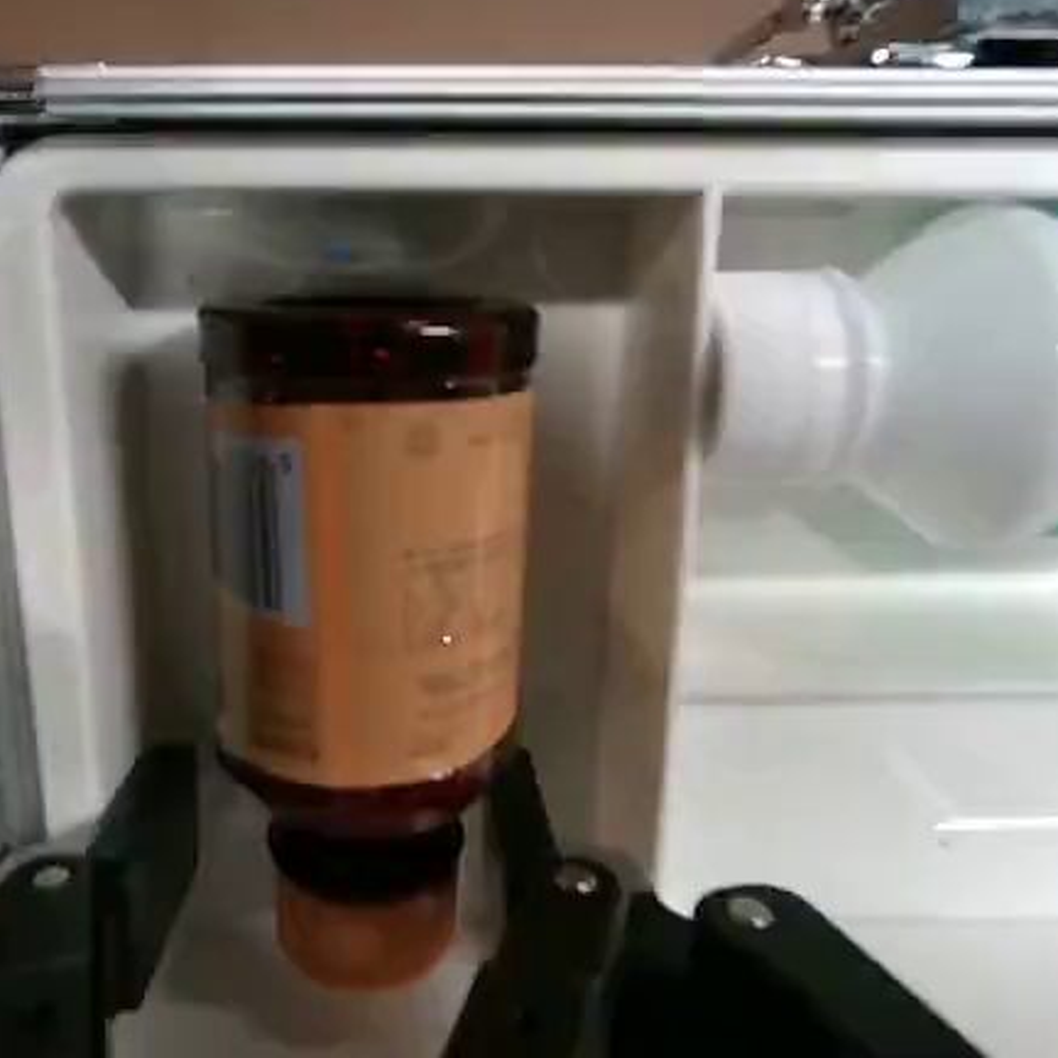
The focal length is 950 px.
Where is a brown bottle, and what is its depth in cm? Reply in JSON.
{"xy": [371, 420], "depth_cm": 10.8}
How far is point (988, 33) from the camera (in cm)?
10.2
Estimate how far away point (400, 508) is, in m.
0.111
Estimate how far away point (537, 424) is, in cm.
14.7
